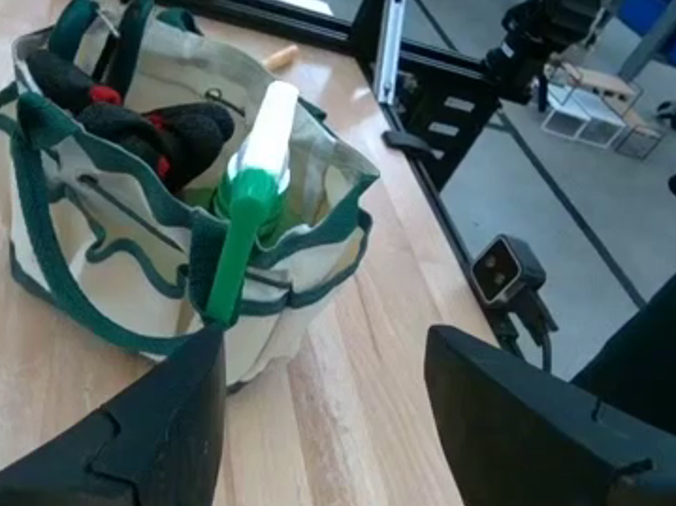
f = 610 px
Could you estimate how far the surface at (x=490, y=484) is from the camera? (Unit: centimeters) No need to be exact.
9 cm

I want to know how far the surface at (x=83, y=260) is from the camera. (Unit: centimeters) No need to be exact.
27 cm

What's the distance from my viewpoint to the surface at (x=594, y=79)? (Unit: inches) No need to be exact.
150 in

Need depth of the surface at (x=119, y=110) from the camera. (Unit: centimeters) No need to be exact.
26 cm

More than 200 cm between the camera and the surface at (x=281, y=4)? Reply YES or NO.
NO

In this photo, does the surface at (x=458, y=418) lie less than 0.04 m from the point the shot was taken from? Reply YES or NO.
NO

